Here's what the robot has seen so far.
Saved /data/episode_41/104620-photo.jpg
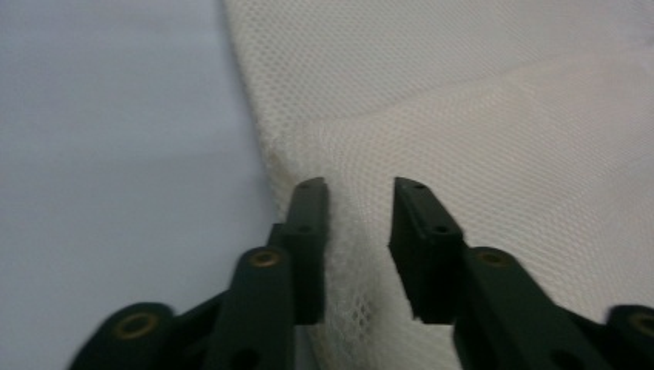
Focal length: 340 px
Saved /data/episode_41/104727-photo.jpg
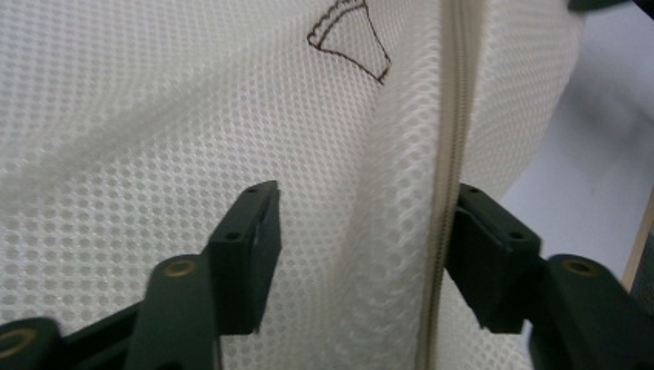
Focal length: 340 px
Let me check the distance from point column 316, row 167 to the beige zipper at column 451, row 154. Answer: 7.9 centimeters.
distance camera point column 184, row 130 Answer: 14.1 centimeters.
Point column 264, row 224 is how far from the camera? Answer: 8.5 centimeters.
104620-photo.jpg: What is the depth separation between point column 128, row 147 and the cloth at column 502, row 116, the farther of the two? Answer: 7.1 centimeters.
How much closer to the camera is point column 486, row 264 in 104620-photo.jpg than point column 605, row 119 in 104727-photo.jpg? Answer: 20.1 centimeters.
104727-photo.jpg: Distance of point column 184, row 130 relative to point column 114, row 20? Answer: 6.2 centimeters.
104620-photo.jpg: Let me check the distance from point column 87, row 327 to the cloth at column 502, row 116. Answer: 23.0 centimeters.
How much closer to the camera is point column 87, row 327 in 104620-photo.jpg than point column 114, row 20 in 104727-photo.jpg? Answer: 3.7 centimeters.
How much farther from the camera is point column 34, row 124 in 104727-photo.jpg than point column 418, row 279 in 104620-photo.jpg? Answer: 4.4 centimeters.
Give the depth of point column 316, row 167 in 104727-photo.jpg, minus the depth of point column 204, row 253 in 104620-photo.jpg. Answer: 2.7 centimeters.
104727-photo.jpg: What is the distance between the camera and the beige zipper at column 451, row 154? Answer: 8.9 centimeters.
